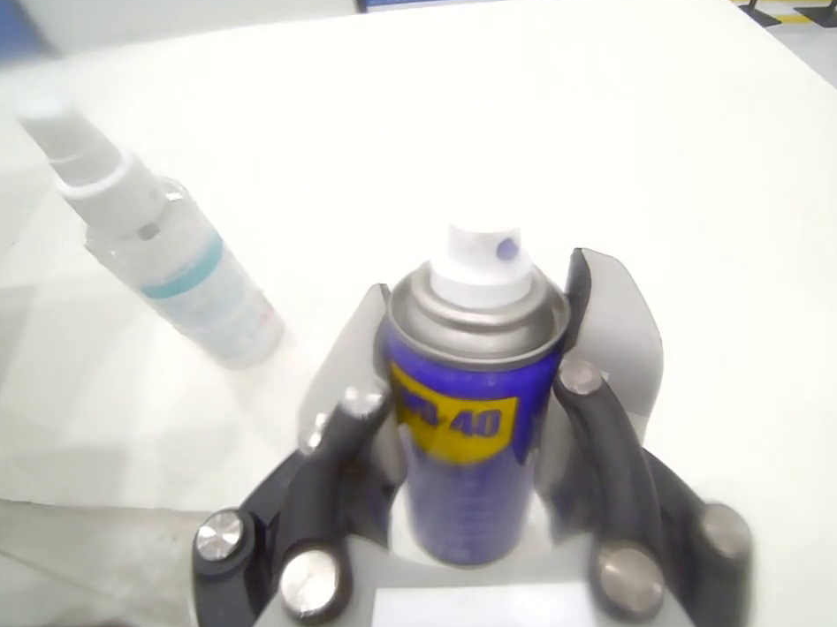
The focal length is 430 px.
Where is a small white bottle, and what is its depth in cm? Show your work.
Pixel: (145, 229)
Endpoints: (110, 269), (186, 193)
Size in pixels = √((186 − 110)² + (269 − 193)²) = 107 px
Real size ≈ 3.8 cm
Distance from the camera = focal length × real size / size in pixels = 430 × 3.8 / 107 = 15.3 cm
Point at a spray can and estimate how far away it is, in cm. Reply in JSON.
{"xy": [475, 326], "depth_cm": 8.8}
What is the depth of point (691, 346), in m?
0.227
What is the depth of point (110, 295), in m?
0.241
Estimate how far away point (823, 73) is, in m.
1.944
